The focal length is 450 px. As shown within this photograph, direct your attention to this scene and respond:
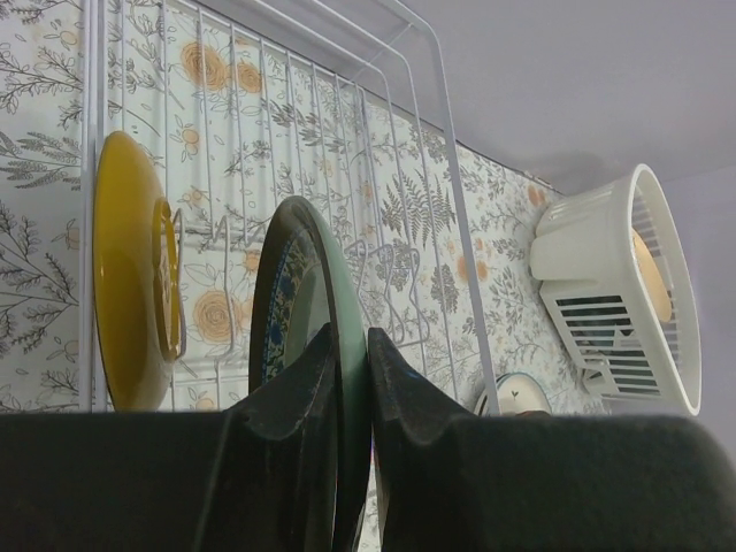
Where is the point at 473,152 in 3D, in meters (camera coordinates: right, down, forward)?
(0.176, -0.197, 0.693)

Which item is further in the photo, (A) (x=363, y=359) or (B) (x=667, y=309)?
(B) (x=667, y=309)

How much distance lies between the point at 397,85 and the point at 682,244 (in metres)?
0.72

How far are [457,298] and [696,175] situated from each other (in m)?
0.66

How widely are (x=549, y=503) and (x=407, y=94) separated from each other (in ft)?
1.85

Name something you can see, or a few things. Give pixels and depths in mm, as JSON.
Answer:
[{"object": "teal-green plate", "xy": [308, 301], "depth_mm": 194}, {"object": "yellow plate", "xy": [127, 288], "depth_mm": 173}]

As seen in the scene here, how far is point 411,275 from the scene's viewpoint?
1.681ft

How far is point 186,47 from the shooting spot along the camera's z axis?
35.4 cm

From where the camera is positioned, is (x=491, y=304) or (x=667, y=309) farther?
(x=667, y=309)

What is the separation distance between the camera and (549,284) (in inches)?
28.25

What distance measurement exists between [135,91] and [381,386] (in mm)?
320

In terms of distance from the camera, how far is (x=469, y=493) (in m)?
0.03

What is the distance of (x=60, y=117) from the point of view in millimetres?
282

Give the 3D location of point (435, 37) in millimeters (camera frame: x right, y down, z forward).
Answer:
(77, -244, 450)

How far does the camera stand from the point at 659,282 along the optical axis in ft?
2.60

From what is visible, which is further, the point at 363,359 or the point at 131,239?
the point at 131,239

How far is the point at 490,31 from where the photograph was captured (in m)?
0.45

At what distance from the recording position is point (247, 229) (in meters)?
0.37
